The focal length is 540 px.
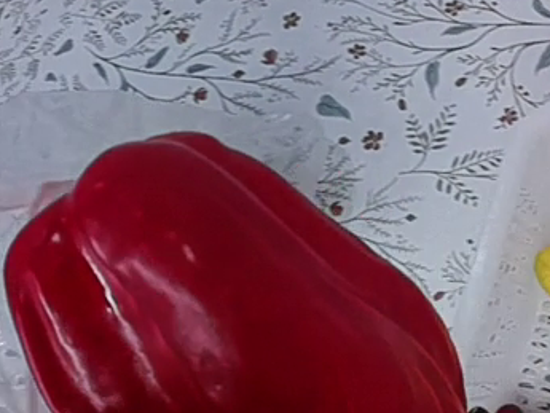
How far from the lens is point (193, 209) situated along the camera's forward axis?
0.073 metres

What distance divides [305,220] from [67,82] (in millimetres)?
563

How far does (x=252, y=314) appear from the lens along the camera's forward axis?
7.0cm

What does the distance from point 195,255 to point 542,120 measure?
0.260 m

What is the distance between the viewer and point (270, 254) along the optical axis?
7.4 centimetres

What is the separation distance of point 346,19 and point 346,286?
16.13 inches

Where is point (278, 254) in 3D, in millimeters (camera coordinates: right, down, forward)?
(0, 7, 75)

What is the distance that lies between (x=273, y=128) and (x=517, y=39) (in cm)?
21.5

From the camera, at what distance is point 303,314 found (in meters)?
0.072

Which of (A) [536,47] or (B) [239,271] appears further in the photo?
(A) [536,47]

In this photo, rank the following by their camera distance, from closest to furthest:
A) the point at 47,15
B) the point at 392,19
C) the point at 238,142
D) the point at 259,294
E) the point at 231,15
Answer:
the point at 259,294 → the point at 392,19 → the point at 238,142 → the point at 231,15 → the point at 47,15

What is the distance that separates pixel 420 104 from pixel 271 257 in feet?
1.189

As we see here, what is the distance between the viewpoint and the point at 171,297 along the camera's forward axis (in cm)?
6.9

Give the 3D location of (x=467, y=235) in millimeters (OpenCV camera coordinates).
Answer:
(138, 22, 373)

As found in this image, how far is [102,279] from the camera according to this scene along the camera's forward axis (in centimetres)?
7.3

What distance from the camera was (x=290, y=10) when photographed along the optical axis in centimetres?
47.4

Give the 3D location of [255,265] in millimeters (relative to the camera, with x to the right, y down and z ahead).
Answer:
(-3, 8, 72)

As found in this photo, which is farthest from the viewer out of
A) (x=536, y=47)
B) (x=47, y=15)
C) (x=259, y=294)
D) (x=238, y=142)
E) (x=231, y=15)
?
(x=47, y=15)

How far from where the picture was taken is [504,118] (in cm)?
37.8

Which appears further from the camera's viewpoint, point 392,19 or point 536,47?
point 392,19

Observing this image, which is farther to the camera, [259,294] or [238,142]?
[238,142]

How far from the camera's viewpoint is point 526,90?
375mm
